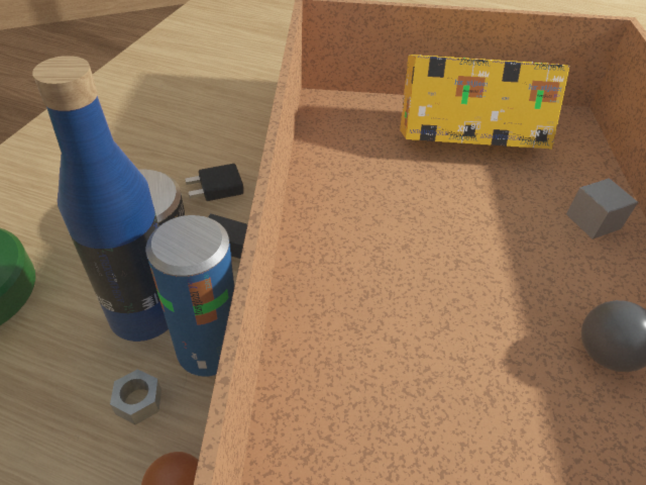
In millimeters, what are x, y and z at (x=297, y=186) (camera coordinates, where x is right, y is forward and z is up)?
(-28, 585, 61)

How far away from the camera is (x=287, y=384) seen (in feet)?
1.394

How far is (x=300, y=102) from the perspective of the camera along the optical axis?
69.6 cm

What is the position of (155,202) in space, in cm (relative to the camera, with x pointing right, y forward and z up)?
(-15.9, 51.2, 3.8)

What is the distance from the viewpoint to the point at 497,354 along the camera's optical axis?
453 mm

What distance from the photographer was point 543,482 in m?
0.383

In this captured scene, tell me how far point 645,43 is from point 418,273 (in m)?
0.373

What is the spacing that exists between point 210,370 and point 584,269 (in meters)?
0.362

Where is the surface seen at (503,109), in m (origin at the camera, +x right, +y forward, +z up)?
(0.196, 0.591, 0.145)

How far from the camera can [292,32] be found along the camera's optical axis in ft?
1.890

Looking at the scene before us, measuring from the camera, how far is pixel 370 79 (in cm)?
70.4

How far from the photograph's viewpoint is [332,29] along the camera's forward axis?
65.8 centimetres

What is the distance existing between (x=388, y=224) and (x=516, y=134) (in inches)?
7.29

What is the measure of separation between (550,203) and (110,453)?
484 millimetres

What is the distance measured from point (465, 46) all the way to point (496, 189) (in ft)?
0.641

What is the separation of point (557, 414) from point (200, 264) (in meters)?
0.295

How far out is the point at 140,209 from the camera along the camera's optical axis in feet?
1.189

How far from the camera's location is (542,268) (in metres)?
0.520
